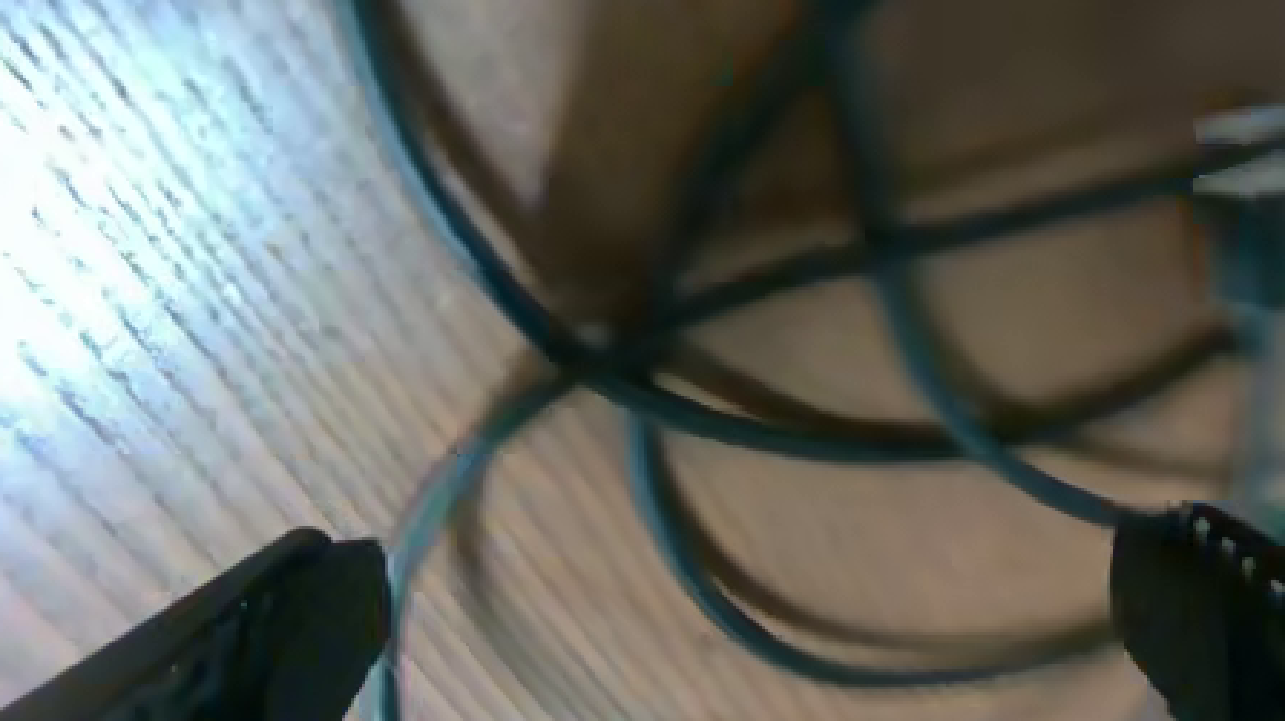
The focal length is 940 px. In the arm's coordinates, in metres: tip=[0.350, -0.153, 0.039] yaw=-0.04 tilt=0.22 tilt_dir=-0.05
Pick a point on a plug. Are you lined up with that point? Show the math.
Plug: at (1266, 176)
Going straight down, the gripper lands at: (661, 319)
Gap right in the image: about 0.097 m
Gap up in the image: about 0.016 m
Image right, in the arm's axes = (cos(yaw), sin(yaw)) = (cos(-0.04), sin(-0.04)) = (0.999, -0.040)
Image up, in the arm's axes = (-sin(yaw), cos(yaw)) = (0.040, 0.999)
Move = gap right * image right + gap up * image up = 0.097 * (0.999, -0.040) + 0.016 * (0.040, 0.999) = (0.098, 0.012) m
Goal = tip + move = (0.350, -0.153) + (0.098, 0.012) = (0.448, -0.141) m
Length of the move = sqrt(0.098^2 + 0.012^2) = 0.099 m
Lined up (within 0.02 m)? 0.099 >= 0.02, so no
